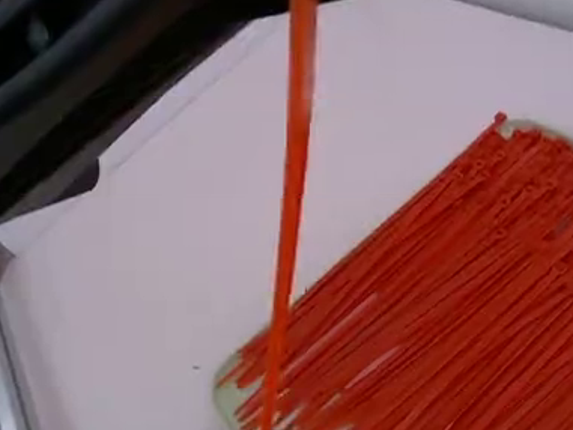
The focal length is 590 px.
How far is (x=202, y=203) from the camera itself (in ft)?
2.247

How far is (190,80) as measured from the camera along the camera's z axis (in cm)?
81.9

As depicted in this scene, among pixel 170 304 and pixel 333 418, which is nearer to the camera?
pixel 333 418

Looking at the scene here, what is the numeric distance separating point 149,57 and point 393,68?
2.139ft

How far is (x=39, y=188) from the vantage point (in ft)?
0.281

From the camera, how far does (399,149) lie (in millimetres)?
600

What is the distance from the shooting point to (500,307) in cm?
44.1

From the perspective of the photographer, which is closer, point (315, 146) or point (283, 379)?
point (283, 379)

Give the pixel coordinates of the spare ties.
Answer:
[500, 319]

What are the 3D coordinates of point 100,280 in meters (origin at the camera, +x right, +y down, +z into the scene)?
(-0.219, 0.077, 0.680)

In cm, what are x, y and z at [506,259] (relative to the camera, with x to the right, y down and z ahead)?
(17.0, 3.5, 46.4)

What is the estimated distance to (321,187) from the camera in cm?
61.6

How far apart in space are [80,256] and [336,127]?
0.351m

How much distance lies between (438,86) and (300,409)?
14.44 inches

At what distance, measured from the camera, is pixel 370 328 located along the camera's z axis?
1.576 ft

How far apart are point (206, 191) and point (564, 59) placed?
1.299 ft

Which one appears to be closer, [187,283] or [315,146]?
[187,283]

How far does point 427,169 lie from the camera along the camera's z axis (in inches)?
22.36
